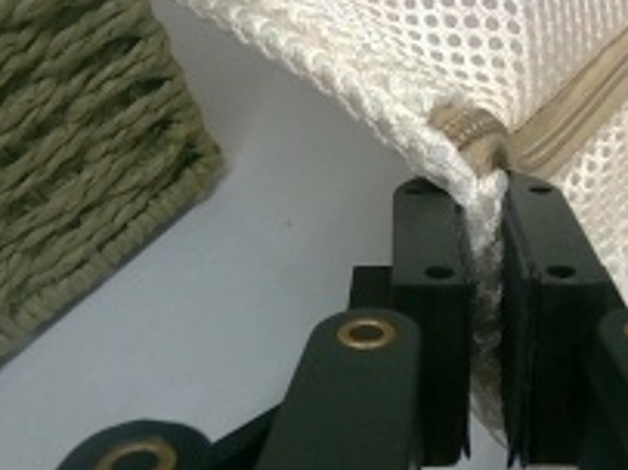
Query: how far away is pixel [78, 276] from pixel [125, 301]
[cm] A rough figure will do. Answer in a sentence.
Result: A straight line from pixel [125, 301] to pixel [78, 276] would be 1cm long.
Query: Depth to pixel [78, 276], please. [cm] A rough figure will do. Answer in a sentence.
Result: In this image, the depth of pixel [78, 276] is roughly 15cm.
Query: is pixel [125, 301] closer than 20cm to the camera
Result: yes
